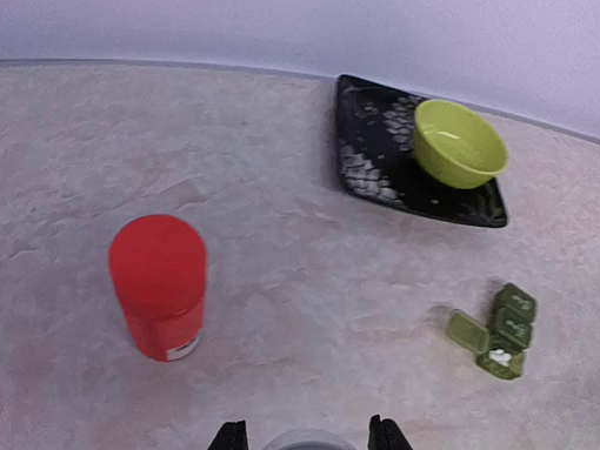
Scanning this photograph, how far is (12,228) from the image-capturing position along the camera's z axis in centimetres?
29.2

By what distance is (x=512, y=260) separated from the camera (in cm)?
40.9

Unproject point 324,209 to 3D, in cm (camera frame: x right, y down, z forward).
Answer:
(2.2, -1.4, 38.1)

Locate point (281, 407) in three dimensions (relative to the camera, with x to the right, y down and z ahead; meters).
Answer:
(-0.013, 0.127, 0.272)

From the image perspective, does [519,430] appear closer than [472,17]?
Yes

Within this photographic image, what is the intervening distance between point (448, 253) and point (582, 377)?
0.204 m

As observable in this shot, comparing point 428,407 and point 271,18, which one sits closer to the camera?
point 428,407

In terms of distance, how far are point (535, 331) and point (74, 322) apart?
0.413 meters

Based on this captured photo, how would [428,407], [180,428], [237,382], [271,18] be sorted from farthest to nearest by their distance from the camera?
[271,18] → [428,407] → [237,382] → [180,428]

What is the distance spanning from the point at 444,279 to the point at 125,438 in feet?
0.983

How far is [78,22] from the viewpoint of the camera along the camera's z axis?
16.32 inches

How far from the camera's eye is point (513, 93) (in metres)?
0.590

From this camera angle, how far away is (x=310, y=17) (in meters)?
0.462

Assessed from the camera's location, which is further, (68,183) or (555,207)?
(555,207)

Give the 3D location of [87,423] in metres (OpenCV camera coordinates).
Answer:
(-0.142, 0.132, 0.230)

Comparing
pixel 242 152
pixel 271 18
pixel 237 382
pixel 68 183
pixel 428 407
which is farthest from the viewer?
pixel 271 18

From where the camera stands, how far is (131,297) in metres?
0.185

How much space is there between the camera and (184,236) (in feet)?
0.685

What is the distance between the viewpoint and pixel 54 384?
0.237m

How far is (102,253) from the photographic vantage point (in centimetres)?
30.3

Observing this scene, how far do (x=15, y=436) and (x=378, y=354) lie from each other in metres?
0.277

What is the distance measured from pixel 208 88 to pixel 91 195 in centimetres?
18.7

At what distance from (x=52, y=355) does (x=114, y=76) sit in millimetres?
316
